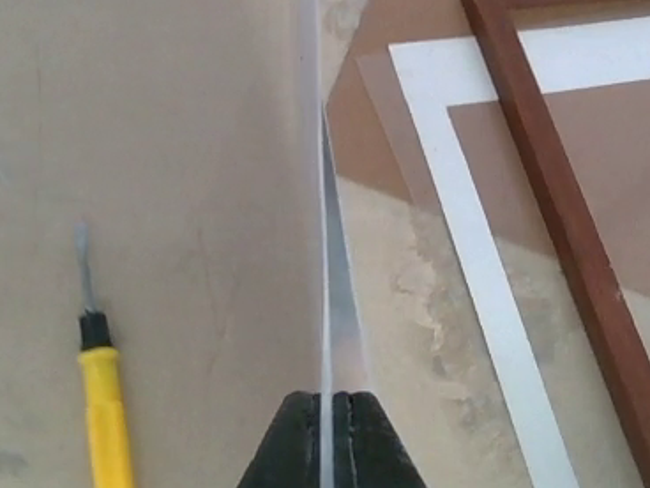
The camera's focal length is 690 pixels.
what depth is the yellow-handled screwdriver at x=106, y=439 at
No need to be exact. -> The camera is 0.32 m from the yellow-handled screwdriver at x=106, y=439.
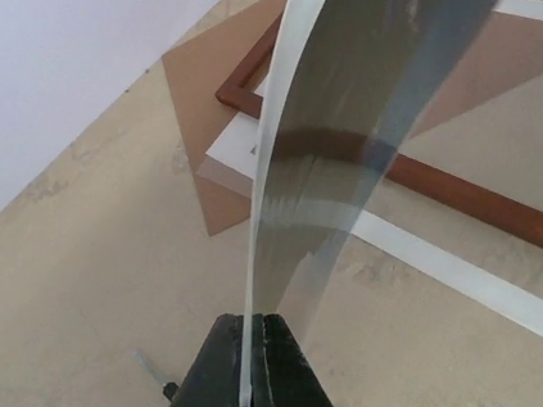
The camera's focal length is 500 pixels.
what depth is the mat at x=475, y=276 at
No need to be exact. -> The camera is 0.40 m from the mat at x=475, y=276.
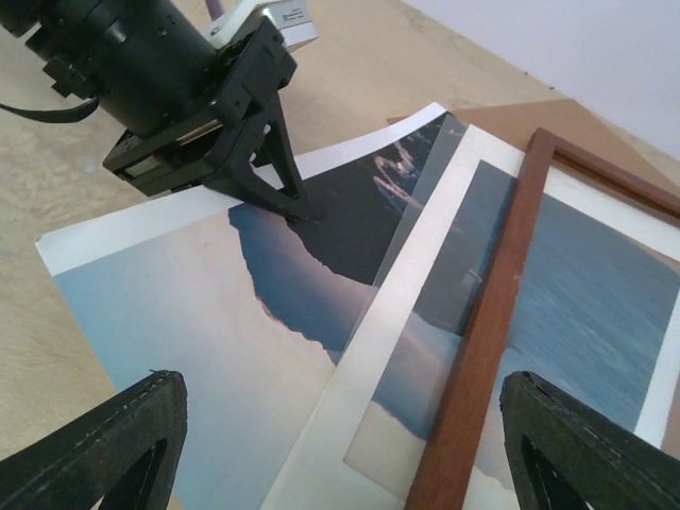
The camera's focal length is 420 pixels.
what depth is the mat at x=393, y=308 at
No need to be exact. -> The camera is 0.27 m from the mat at x=393, y=308.
